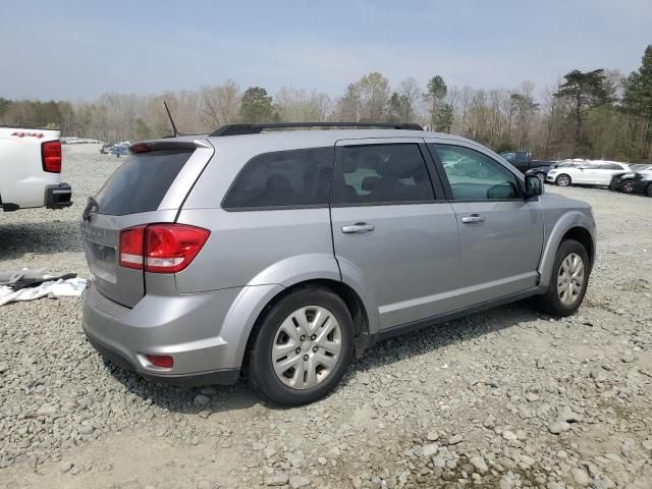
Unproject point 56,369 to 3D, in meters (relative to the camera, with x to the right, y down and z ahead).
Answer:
(-1.93, 0.89, 3.64)

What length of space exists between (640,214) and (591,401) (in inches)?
559

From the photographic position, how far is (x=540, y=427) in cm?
309

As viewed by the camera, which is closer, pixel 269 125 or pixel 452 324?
pixel 269 125

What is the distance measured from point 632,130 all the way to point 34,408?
64.5 metres

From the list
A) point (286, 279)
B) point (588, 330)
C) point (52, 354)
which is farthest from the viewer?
point (588, 330)

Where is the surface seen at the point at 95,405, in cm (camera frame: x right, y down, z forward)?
(-147, 103, 324)

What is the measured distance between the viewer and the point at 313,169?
3.33 meters

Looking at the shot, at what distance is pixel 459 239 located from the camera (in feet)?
12.7

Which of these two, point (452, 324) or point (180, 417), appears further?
point (452, 324)

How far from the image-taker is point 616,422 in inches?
124

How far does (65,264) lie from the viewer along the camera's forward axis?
21.4ft

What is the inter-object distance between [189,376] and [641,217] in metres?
15.0

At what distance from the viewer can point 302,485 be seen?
101 inches

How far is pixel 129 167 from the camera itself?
343 centimetres

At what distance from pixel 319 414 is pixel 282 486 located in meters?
0.67

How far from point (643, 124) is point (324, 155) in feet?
207

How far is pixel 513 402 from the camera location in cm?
336

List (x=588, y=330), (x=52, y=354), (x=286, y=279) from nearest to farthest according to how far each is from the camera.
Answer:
(x=286, y=279) < (x=52, y=354) < (x=588, y=330)

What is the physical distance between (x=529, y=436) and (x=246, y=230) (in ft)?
6.73

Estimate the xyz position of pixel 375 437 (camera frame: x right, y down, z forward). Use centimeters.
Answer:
(29, 113, 298)

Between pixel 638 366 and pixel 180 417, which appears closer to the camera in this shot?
pixel 180 417

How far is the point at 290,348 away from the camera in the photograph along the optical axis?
3121 mm
